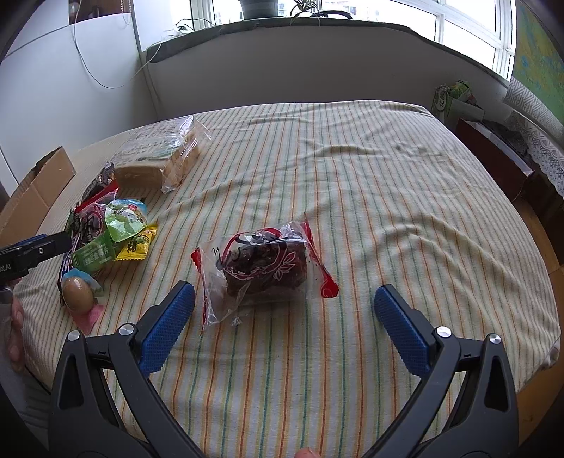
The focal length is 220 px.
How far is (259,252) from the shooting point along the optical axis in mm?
96

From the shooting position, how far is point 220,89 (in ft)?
2.047

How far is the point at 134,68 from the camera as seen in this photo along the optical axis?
1.591 ft

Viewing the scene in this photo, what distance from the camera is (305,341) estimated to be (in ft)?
0.317

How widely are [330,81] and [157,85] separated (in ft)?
2.056

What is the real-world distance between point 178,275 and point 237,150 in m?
0.146

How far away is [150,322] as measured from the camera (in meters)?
0.068

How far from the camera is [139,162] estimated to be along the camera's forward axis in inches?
6.82

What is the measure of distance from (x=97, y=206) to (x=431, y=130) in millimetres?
400

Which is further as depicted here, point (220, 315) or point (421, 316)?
point (220, 315)

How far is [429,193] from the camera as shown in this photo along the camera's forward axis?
0.521ft

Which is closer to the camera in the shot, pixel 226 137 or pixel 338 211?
pixel 338 211

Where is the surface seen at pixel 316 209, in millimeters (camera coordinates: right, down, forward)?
(24, -9, 153)

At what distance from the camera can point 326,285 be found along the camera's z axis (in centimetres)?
9.3

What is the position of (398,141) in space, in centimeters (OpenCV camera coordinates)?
(13.7, -9.7, 22.1)

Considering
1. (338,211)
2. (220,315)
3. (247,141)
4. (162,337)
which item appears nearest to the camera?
(162,337)

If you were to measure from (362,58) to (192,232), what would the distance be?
2.369 feet
